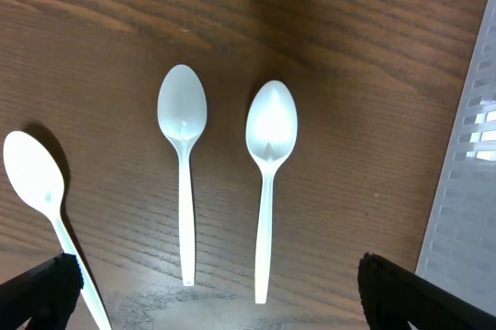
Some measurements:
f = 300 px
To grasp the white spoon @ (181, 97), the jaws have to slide left.
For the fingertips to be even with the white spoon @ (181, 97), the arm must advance 15.2 centimetres.
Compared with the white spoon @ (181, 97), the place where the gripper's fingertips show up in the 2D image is lower.
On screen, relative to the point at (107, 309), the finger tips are higher.
